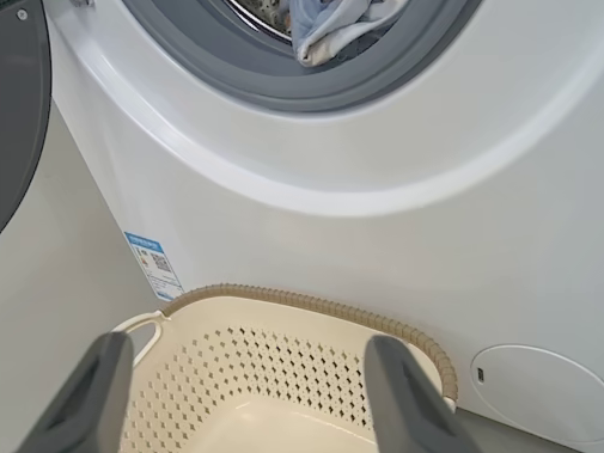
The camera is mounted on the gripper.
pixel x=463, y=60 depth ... 330 millimeters.
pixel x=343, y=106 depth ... 401 millimeters.
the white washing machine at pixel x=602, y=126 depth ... 293 millimeters.
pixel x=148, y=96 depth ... 497 millimeters.
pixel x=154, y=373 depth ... 509 millimeters.
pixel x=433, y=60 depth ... 345 millimeters.
